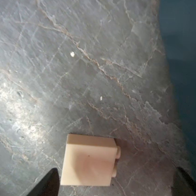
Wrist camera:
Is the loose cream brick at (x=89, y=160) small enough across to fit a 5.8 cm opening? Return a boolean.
true

